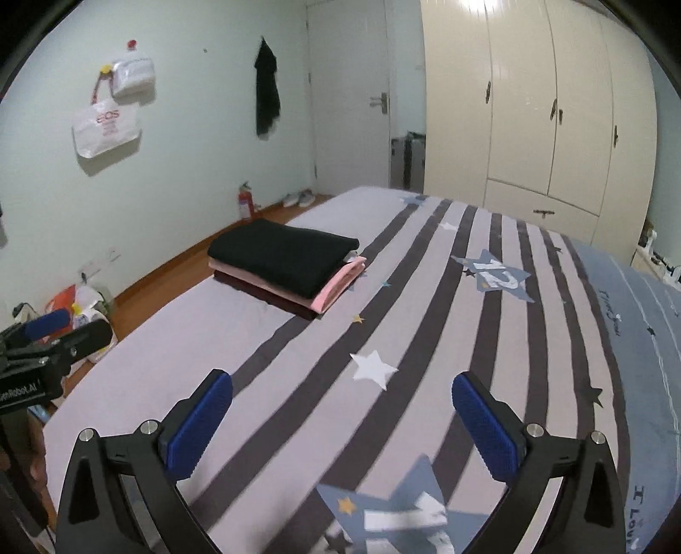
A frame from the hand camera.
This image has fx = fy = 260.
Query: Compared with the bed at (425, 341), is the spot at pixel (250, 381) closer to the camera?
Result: Yes
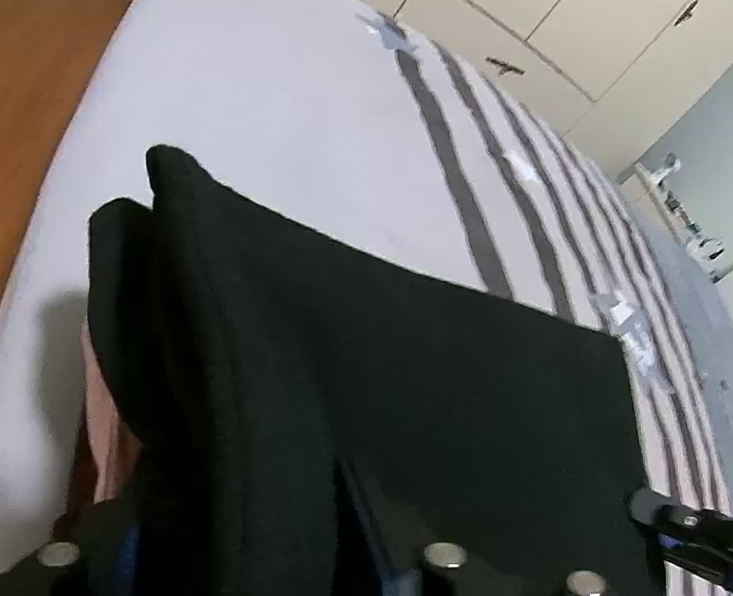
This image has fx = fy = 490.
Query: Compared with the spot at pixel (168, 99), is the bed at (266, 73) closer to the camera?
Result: No
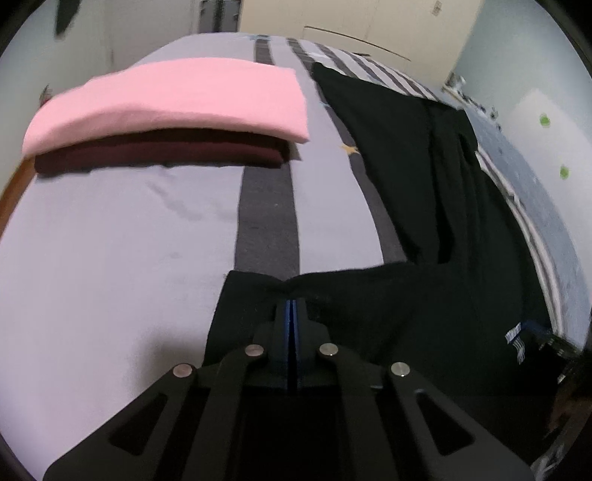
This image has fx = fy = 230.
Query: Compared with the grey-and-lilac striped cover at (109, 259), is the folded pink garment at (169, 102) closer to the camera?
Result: No
